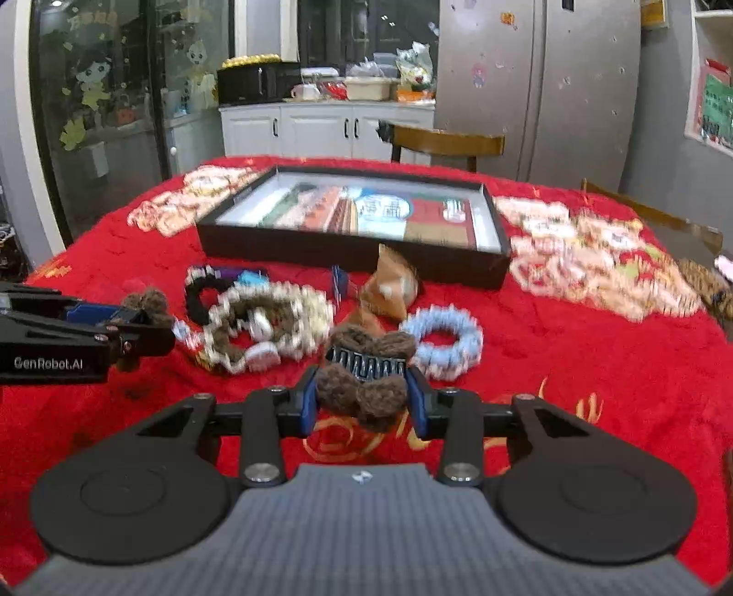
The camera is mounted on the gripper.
Question: 600 millimetres: is the scrunchies at (x=270, y=326) farther than that from the camera?
Answer: Nope.

Question: Tell me the distance from the camera to the surface at (x=251, y=217).
Answer: 418 millimetres.

Question: How far does the camera sit from the surface at (x=569, y=318)?
Answer: 272 millimetres.

Question: I need to know: is the surface at (x=322, y=178) over 270 millimetres from the camera?
Answer: Yep.

